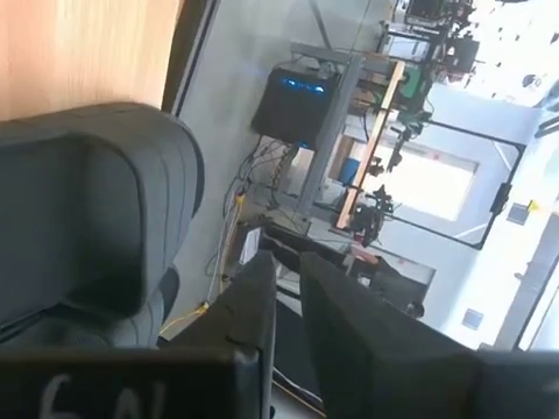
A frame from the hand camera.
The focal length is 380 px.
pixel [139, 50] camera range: 21 centimeters.
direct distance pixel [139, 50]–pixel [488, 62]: 390 centimeters.
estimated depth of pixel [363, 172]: 278 centimeters.
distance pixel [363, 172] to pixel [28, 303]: 272 centimeters.
